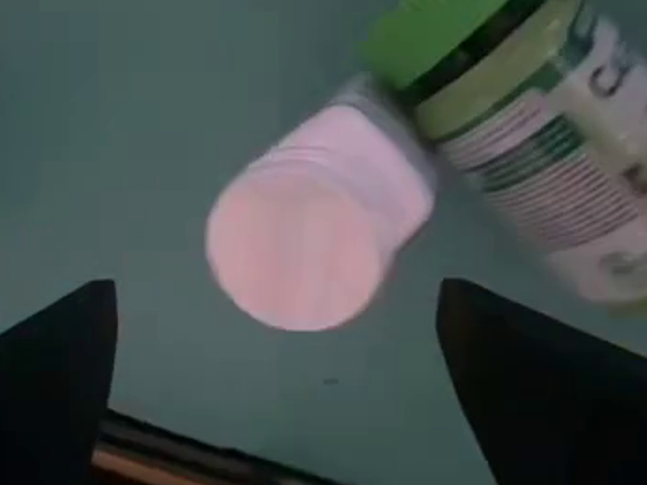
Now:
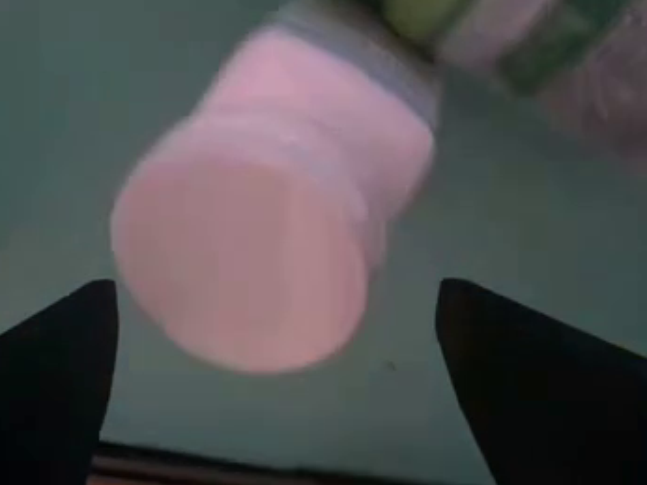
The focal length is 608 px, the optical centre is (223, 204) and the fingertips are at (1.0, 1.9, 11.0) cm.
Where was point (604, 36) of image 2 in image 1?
[551, 171]
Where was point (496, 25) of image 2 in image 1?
[488, 147]
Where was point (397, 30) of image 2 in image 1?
[420, 128]
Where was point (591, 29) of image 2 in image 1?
[545, 164]
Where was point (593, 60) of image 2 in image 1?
[540, 183]
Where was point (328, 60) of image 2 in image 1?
[377, 140]
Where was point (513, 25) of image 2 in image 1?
[498, 150]
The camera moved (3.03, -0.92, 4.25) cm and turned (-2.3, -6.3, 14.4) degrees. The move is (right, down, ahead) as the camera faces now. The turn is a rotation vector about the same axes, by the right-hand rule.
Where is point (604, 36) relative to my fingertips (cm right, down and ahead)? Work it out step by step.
Match in image 1: (551, 171)
Lens distortion: small, but the point shifts too little to triangulate reliably
Depth ~ 9.6 cm
Right of the camera = (x - centre x) * depth / focal length = (604 - 223) * 9.6 / 608 = 6.0 cm
Down from the camera = (y - centre y) * depth / focal length = (36 - 204) * 9.6 / 608 = -2.7 cm
Offset = (right, down, depth) - fingertips = (6.0, -2.7, 9.6) - (1.0, 1.9, 11.0) = (5.0, -4.6, -1.4) cm
Between the fingers? no
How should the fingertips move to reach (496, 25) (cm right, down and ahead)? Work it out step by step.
Match in image 1: (488, 147)
Lens distortion: small
Corrected for the turn = (488, 147) rotated by (2.3, 6.3, -14.4) degrees = (546, 42)
Disparity in x = 546 - 496 = 50 px
Pixels from centre = 546 - 223 = 323 px
Depth = (focal length * move right - pixels from centre * move ahead) / disparity = (608 * 3.03 - 323 * 4.25) / 50 = (1842.24 - 1372.75) / 50 = 469.49 / 50 = 9.4 cm
Right of the camera = (x - centre x) * depth / focal length = (496 - 223) * 9.4 / 608 = 4.2 cm
Down from the camera = (y - centre y) * depth / focal length = (25 - 204) * 9.4 / 608 = -2.8 cm
Offset = (right, down, depth) - fingertips = (4.2, -2.8, 9.4) - (1.0, 1.9, 11.0) = (3.2, -4.7, -1.6) cm
Between the fingers? no
